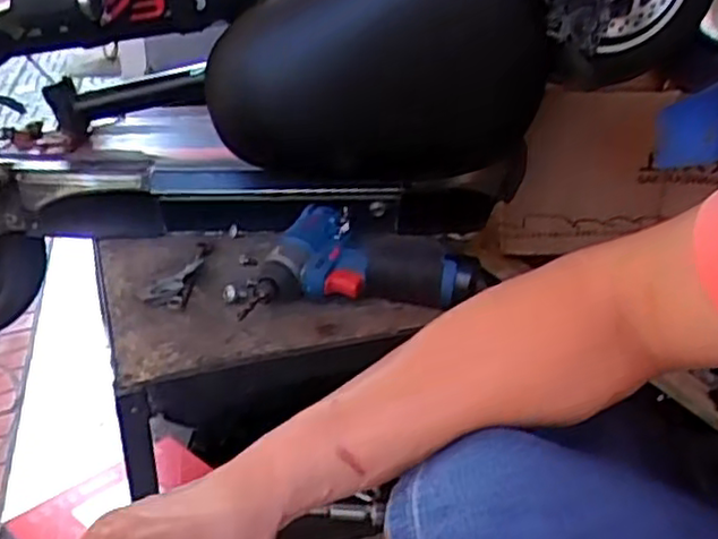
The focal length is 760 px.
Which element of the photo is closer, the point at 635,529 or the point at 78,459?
the point at 635,529

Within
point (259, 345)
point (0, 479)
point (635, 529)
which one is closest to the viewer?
point (635, 529)

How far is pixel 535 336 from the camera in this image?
445 millimetres

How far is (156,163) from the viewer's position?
794mm

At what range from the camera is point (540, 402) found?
1.474ft

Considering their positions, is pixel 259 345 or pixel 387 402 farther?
pixel 259 345

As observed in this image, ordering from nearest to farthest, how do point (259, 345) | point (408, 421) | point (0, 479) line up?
point (408, 421) → point (259, 345) → point (0, 479)

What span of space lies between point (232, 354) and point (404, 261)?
0.182 metres

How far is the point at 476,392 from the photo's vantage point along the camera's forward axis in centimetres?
44.0

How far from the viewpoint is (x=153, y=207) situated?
2.602ft

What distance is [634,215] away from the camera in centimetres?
115.0

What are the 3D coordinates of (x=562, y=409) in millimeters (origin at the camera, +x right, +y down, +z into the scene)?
(122, 84, 456)

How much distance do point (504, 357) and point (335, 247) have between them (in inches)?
11.14

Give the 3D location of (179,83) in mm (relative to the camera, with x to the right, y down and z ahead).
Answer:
(-199, -207, 847)

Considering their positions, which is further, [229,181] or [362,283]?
[229,181]

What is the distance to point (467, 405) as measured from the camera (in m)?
0.440

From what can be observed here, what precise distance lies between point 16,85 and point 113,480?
2150mm

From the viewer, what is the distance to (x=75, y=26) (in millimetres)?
758

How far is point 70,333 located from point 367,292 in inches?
22.25

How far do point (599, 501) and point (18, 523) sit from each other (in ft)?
2.260

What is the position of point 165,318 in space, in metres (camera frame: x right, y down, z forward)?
(-0.168, 0.043, 0.665)

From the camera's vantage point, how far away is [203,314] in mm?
676

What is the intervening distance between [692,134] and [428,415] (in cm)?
62.0
